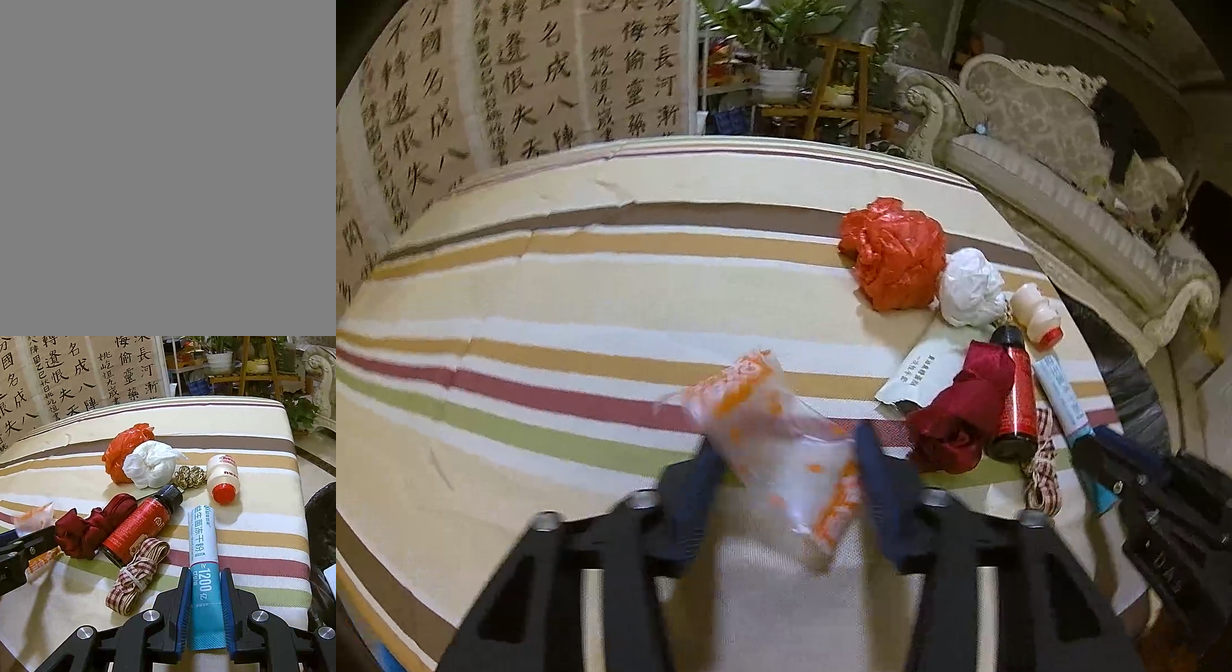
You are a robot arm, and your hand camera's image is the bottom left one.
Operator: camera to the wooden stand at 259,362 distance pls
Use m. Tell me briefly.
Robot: Seen from the camera, the wooden stand at 259,362 lies at a depth of 0.965 m.
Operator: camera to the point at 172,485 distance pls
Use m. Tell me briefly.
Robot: Seen from the camera, the point at 172,485 lies at a depth of 0.167 m.
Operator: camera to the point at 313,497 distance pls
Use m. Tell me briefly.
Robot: Seen from the camera, the point at 313,497 lies at a depth of 0.239 m.
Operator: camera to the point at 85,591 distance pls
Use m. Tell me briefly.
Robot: Seen from the camera, the point at 85,591 lies at a depth of 0.139 m.
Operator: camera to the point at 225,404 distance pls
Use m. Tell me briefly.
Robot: Seen from the camera, the point at 225,404 lies at a depth of 0.330 m.
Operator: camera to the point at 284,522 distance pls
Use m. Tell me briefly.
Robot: Seen from the camera, the point at 284,522 lies at a depth of 0.139 m.
